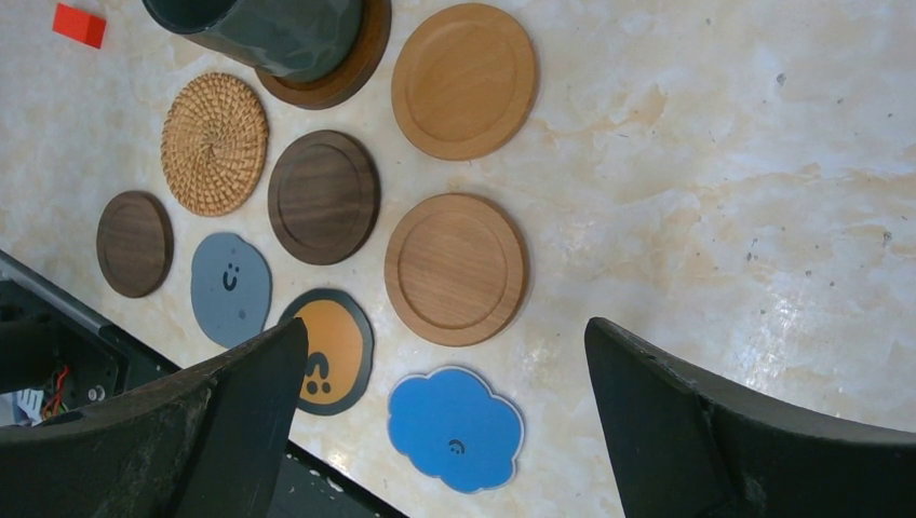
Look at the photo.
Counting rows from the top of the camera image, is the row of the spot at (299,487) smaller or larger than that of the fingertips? larger
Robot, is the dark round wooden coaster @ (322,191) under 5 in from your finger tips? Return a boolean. false
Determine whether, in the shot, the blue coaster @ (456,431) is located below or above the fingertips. below
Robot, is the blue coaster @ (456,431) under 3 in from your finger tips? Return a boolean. false
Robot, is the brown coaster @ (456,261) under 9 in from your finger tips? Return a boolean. true
